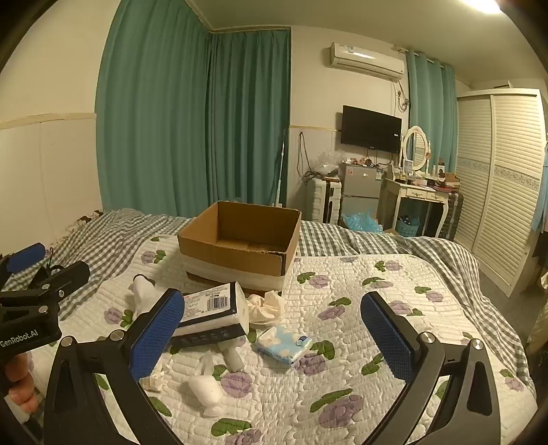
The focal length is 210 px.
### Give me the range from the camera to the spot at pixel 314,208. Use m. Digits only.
1.952

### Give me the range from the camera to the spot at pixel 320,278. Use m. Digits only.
0.457

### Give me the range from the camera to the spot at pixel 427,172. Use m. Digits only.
1.980

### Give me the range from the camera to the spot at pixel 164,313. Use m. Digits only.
0.079

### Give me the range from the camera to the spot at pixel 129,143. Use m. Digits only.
0.978

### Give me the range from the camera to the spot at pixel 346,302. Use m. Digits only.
0.353

